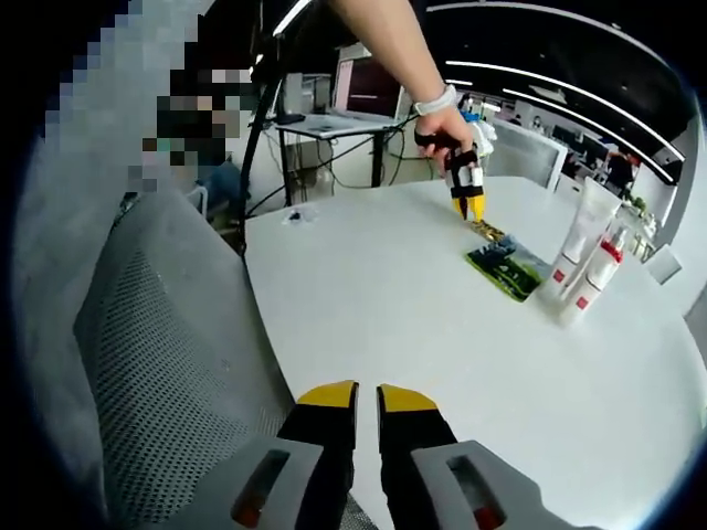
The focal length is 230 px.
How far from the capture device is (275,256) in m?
0.31

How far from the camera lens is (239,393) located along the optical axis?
0.507ft

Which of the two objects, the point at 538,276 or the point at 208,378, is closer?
the point at 208,378

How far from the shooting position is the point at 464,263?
32.0 cm

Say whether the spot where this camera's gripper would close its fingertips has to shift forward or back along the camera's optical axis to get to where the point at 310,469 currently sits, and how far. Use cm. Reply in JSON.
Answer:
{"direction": "back", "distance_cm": 8.1}

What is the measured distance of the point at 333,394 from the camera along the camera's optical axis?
0.298 feet

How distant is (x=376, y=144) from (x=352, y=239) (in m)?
0.59

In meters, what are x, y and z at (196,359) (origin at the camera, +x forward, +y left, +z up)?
(0.132, 0.129, -0.062)

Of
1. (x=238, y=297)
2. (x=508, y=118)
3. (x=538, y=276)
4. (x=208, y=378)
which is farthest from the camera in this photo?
(x=508, y=118)

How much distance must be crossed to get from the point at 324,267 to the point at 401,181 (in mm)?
2443

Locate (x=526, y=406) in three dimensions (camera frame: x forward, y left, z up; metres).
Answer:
(0.163, -0.155, -0.128)

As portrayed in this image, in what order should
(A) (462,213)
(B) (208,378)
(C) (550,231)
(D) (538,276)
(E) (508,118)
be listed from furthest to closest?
(E) (508,118), (C) (550,231), (A) (462,213), (D) (538,276), (B) (208,378)

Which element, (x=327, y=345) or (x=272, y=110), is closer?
(x=327, y=345)

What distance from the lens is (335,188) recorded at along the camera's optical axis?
184.6 centimetres

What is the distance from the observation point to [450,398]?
0.18 metres

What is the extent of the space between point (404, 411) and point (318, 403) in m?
0.04

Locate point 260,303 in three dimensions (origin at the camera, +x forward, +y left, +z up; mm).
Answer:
(249, 125, -31)

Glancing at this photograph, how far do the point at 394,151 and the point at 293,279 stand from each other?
3.67m

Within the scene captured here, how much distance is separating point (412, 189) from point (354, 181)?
4.890 ft

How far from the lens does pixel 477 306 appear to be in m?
0.26

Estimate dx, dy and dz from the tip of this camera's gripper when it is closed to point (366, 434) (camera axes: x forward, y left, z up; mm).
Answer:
(27, 13, -70)

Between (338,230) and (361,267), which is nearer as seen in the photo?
(361,267)

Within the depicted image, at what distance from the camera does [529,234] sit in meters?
0.41

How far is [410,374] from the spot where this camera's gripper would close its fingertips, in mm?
81

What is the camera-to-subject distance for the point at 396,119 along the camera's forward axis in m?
0.55

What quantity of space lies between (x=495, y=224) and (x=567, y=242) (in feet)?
0.69

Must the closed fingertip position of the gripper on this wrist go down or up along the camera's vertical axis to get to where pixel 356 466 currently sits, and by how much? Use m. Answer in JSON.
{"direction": "down", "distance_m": 0.088}
